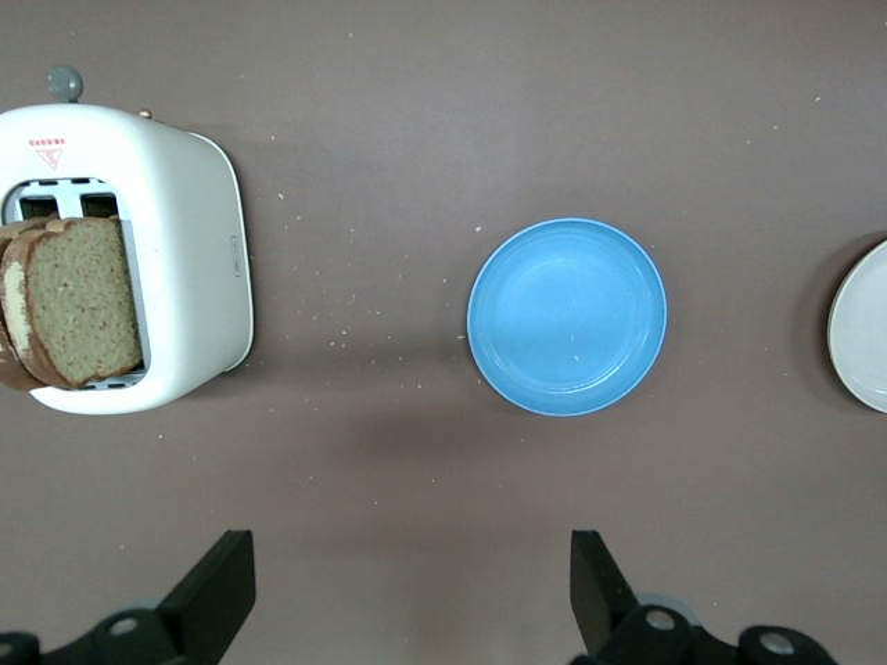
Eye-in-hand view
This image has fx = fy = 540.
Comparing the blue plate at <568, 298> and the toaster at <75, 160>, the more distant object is the blue plate.
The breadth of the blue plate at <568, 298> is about 0.20 m.
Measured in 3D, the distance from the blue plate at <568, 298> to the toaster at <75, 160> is 0.42 m.
